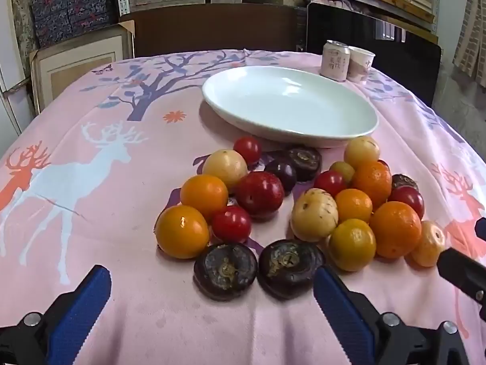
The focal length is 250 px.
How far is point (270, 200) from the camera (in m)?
0.184
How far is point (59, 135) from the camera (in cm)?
30.7
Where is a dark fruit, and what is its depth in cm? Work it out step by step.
Position in the image: (225, 270)
Edges: (193, 272), (256, 272)
Apparent size = 256 − 193 = 63 px
Actual size ≈ 4.1 cm
Depth = focal length × actual size ÷ apparent size = 250 × 4.1 ÷ 63 = 16.3 cm
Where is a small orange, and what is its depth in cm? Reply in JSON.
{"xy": [371, 178], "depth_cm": 18.5}
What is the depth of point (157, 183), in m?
0.239
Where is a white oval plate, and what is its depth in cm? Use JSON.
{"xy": [278, 104], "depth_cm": 34.7}
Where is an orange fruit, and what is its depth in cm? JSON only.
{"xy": [396, 225], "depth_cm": 14.5}
